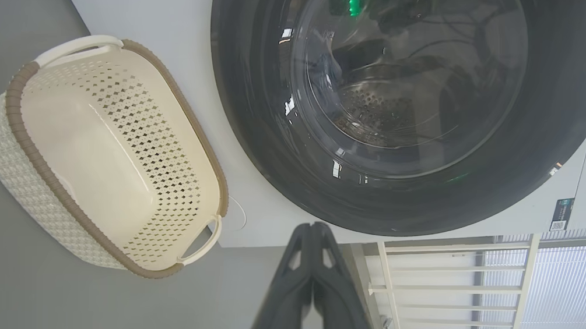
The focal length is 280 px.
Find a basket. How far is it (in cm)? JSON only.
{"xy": [98, 151], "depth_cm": 41.1}
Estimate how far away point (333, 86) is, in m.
0.387
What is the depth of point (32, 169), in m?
0.236
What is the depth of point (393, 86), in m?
0.373
